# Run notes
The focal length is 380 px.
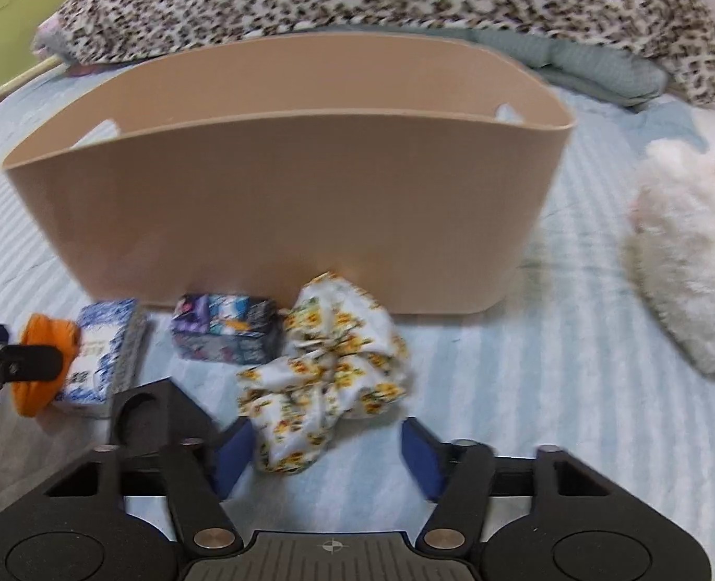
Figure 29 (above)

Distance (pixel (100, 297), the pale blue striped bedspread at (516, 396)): 25 centimetres
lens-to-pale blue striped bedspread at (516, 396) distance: 18 centimetres
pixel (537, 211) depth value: 16 centimetres
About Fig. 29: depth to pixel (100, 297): 21 centimetres
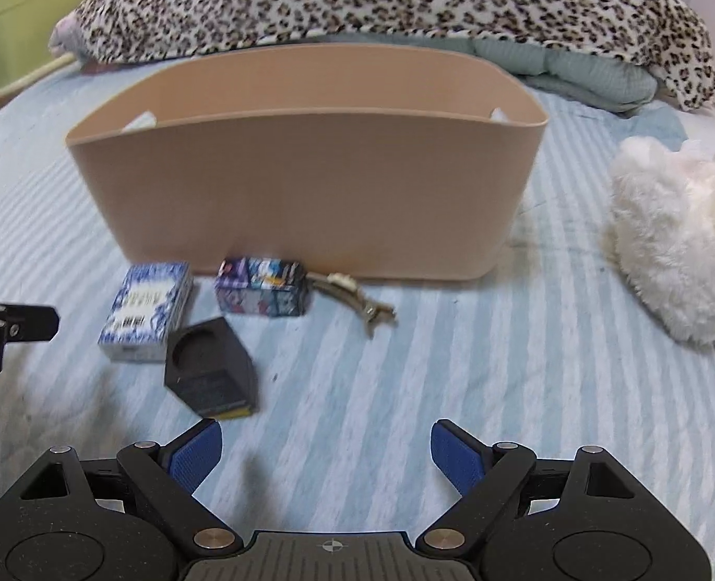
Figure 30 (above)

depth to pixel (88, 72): 78 centimetres
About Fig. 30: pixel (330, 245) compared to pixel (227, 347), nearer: Pixel (227, 347)
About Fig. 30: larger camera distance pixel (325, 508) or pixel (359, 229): Pixel (359, 229)
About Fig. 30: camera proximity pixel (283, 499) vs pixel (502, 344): Pixel (283, 499)
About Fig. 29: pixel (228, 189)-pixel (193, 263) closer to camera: Pixel (228, 189)
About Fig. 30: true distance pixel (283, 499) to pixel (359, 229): 15 centimetres
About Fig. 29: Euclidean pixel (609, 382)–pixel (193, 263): 23 centimetres
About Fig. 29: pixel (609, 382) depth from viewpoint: 19 centimetres
